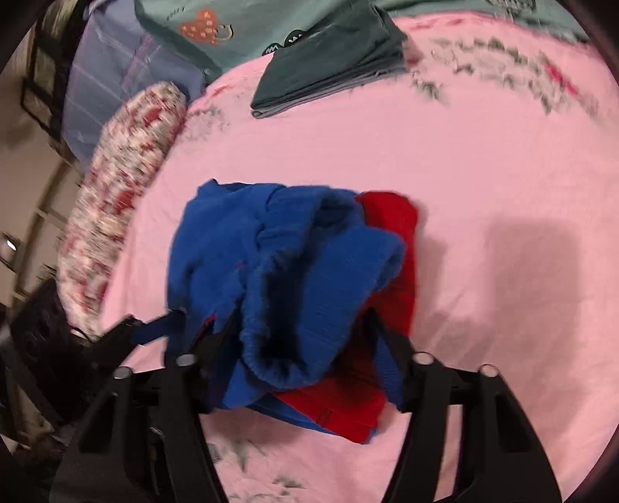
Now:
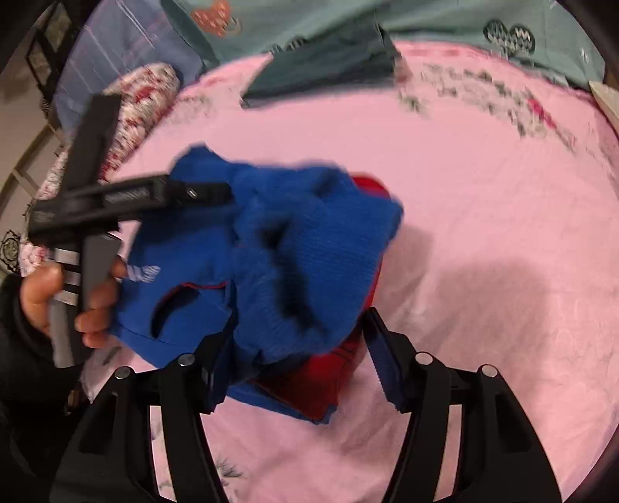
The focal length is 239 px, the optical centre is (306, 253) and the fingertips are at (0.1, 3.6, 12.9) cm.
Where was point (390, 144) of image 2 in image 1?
[414, 145]
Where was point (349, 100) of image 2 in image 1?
[364, 95]
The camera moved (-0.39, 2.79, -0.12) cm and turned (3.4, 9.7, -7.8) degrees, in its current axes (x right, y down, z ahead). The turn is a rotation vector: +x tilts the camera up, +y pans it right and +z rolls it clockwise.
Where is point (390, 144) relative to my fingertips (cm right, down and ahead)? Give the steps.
In image 1: (414, 145)
Lens distortion: large, but it has little effect on this depth
With the camera's turn undone = (414, 145) rotated by (-3.4, -9.7, 7.8) degrees = (378, 179)
Shift in y = 179 - 144 = 35 px
Pixels from centre = 179 - 253 = -74 px
Depth = (focal length × move down - pixels from centre × move ahead) / shift = (239 × 2.79 - (-74) × (-0.12)) / 35 = (666.81 - 8.88) / 35 = 657.93 / 35 = 18.8 cm
Right of the camera ≈ 7.6 cm
Down from the camera ≈ -9.7 cm
From the fingertips = (right, down, depth) - fingertips = (7.6, -9.7, 18.8) - (0.1, 3.6, 12.9) = (7.5, -13.3, 5.9) cm
Would the fingertips close on that exact spot? no
